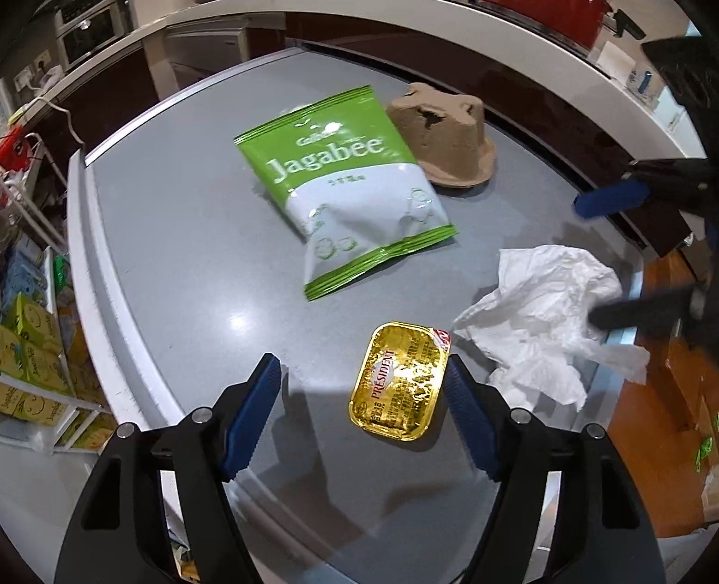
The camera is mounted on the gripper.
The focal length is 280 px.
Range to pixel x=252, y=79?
approx. 26.5 cm
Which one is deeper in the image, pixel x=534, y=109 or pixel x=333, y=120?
pixel x=534, y=109
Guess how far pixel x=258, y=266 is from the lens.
approx. 15.0 cm
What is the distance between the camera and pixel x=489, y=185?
approx. 19.2 cm
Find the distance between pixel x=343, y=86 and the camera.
approx. 25.0 cm
